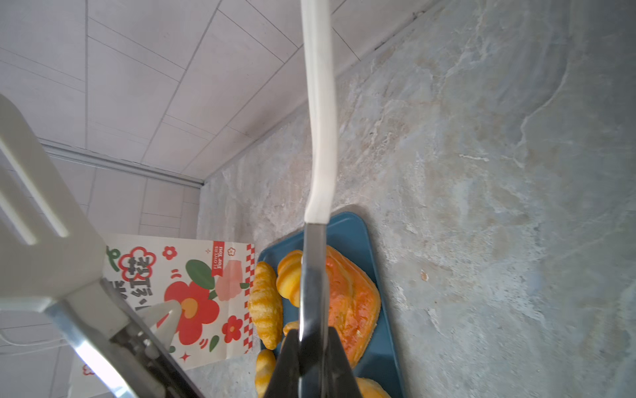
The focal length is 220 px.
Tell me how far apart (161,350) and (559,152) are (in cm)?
30.0

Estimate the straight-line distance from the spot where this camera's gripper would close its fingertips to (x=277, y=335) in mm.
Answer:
326

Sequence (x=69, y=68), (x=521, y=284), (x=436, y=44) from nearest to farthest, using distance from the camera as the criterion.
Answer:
(x=521, y=284) < (x=436, y=44) < (x=69, y=68)

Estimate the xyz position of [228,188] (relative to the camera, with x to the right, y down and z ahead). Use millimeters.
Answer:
(-234, -72, 669)

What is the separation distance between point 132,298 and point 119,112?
413mm

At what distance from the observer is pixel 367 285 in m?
0.268

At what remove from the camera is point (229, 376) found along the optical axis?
515 mm

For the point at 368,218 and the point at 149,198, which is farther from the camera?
the point at 149,198

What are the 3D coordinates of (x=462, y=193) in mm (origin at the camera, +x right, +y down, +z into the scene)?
(164, -20, 234)

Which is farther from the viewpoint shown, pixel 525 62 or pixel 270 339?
pixel 270 339

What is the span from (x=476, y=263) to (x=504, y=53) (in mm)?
199

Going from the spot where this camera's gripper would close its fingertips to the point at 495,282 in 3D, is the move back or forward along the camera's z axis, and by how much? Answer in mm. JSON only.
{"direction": "forward", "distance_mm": 111}

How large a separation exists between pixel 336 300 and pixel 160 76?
488 mm

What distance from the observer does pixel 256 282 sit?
16.26 inches

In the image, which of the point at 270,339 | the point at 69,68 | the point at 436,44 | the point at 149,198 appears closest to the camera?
the point at 436,44

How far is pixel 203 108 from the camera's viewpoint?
50.4 cm

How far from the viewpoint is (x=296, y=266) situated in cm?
33.7

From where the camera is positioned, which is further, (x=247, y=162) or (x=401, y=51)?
(x=247, y=162)

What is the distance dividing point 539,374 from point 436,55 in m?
0.317

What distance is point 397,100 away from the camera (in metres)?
0.304

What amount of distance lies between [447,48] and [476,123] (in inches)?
3.99

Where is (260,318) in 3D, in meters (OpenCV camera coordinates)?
(-0.078, 0.165, 0.382)

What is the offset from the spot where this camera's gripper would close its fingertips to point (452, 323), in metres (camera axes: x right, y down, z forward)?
(0.148, 0.052, 0.130)

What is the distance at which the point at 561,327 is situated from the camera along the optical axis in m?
0.173

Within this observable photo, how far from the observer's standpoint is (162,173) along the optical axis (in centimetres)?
80.0

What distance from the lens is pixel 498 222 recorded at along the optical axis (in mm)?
209

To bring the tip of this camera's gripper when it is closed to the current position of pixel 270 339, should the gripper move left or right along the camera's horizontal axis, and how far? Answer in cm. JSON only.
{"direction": "left", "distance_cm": 5.9}
